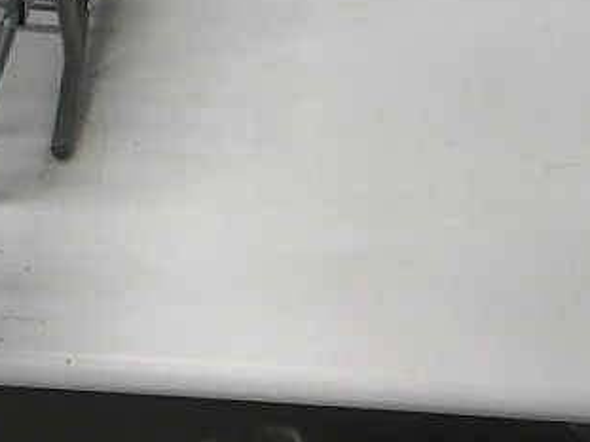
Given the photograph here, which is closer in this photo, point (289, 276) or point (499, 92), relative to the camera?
point (289, 276)

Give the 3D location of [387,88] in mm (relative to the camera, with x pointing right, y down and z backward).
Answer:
(48, -68, -490)

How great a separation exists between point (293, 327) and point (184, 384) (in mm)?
53

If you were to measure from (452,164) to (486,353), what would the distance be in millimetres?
103

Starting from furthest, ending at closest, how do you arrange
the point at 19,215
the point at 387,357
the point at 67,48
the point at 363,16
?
the point at 363,16 → the point at 67,48 → the point at 19,215 → the point at 387,357

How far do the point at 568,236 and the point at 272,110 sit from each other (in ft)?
0.51

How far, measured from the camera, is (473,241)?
43.7 centimetres

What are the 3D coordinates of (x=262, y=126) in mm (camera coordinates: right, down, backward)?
(-16, -48, -473)

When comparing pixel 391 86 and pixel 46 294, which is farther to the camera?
pixel 391 86

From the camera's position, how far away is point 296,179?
45.5 cm

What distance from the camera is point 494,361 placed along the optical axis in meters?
0.40

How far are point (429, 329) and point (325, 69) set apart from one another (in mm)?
158

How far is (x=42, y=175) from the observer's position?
17.74 inches

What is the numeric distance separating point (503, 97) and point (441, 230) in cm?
9.0

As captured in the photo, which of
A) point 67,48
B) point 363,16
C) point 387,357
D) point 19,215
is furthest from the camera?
point 363,16

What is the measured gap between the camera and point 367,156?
46.4cm

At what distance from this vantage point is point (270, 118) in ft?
1.56

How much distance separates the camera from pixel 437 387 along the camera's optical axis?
1.301 feet

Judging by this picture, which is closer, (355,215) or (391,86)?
(355,215)

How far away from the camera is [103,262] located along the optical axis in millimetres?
425

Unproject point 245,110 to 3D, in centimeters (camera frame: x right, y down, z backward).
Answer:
(-2.5, -5.6, -47.8)

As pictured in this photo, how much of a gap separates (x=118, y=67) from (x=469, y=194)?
193 millimetres

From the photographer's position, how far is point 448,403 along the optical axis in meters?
0.40
